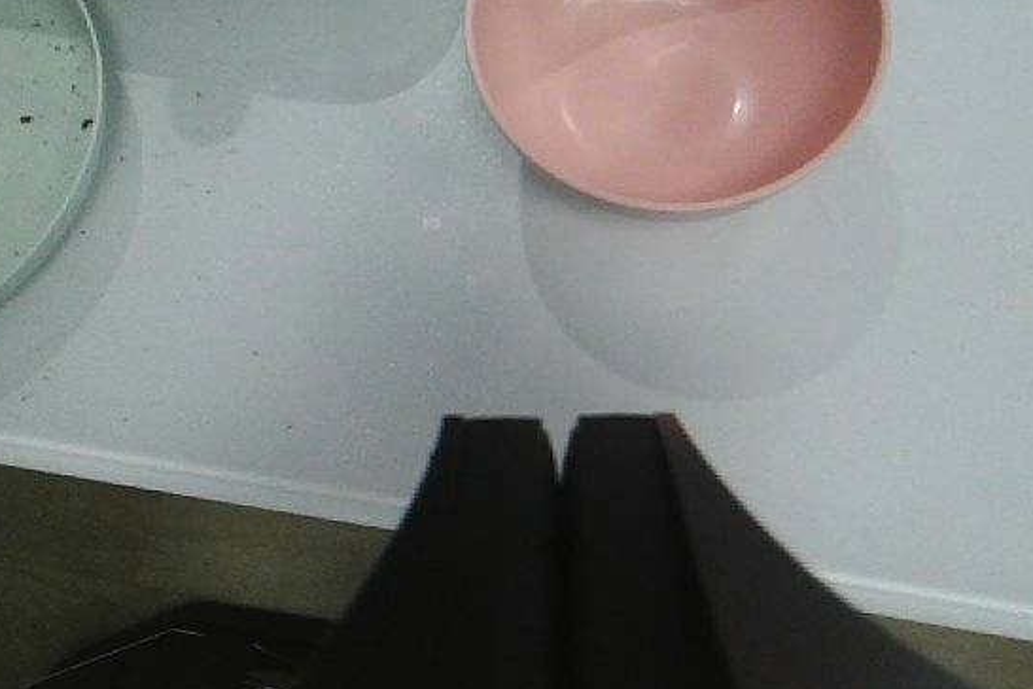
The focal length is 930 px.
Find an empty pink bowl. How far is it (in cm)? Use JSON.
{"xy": [682, 21], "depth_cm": 35.0}
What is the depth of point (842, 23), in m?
0.31
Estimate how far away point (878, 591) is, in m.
0.29
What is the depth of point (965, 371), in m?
0.32
